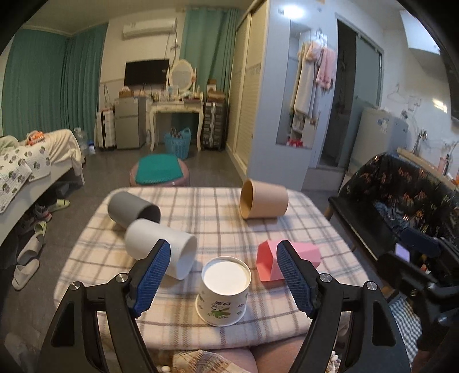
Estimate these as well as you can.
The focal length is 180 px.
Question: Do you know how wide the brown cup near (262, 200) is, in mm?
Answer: 76 millimeters.

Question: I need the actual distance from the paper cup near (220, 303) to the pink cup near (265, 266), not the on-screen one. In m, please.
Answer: 0.141 meters.

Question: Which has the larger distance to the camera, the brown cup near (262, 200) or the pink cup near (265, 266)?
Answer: The brown cup.

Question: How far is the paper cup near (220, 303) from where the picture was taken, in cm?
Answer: 16.3 centimeters.

